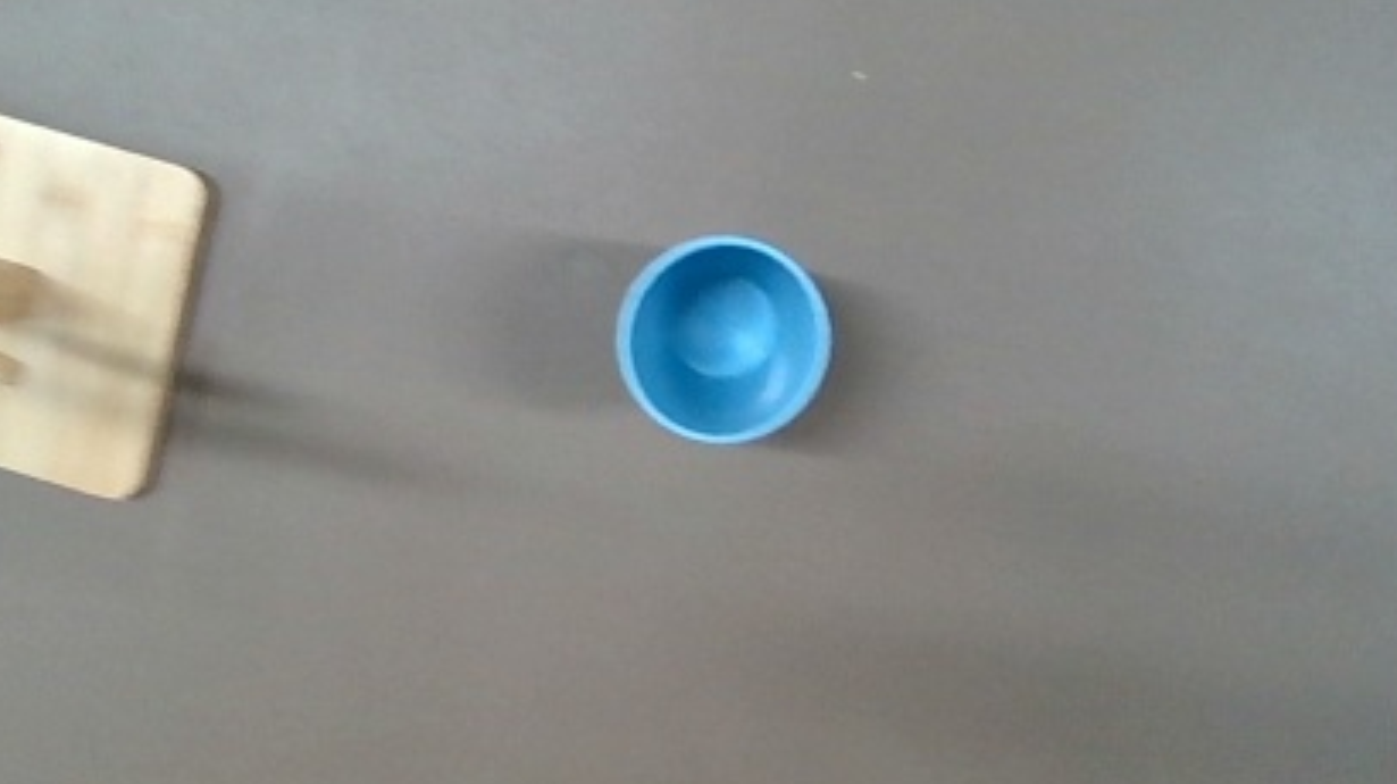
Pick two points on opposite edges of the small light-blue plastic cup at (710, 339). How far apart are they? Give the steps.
Real size ≈ 8.6 cm
Endpoints: (618, 339), (829, 339)
Apparent size = 829 - 618 = 211 px
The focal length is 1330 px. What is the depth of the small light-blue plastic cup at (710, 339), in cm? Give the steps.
Distance from the camera = focal length × real size / apparent size = 1330 × 8.6 / 211 = 54.2 cm
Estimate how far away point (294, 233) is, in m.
0.61
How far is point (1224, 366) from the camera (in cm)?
59.7
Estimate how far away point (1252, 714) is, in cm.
61.7
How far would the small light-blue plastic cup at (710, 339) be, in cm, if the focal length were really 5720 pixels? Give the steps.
Distance from the camera = focal length × real size / apparent size = 5720 × 8.6 / 211 = 233.1 cm
